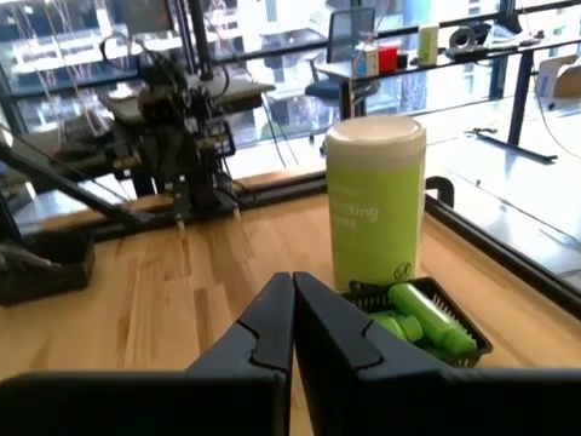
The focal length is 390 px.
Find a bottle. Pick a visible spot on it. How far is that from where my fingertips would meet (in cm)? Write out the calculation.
Where the fingertips would meet: pixel (297, 285), depth ≈ 10.9 cm
Bottle: pixel (443, 332), depth ≈ 35.0 cm
Ahead = object depth − fingertip depth = 35.0 − 10.9 = 24.1 cm
Right of the fingertips ≈ 15.4 cm
Down from the fingertips ≈ 8.4 cm
Straight-line distance = √(ahead² + right² + down²) = √(24.1² + 15.4² + 8.4²) = 29.8 cm
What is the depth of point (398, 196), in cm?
39.9
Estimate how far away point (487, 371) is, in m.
0.035
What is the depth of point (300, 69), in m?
3.589
